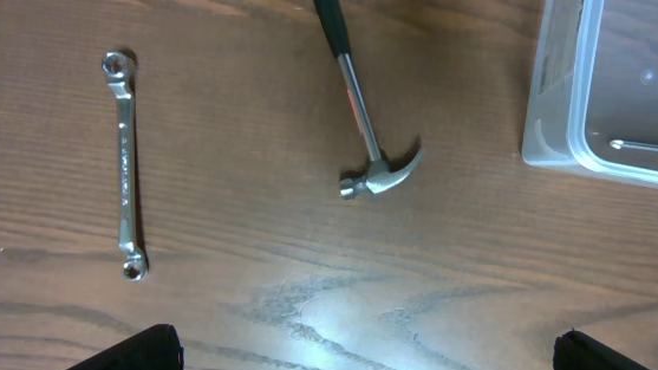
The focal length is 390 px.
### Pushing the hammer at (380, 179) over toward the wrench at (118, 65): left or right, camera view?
Left

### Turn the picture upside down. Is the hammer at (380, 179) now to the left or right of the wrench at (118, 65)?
Left

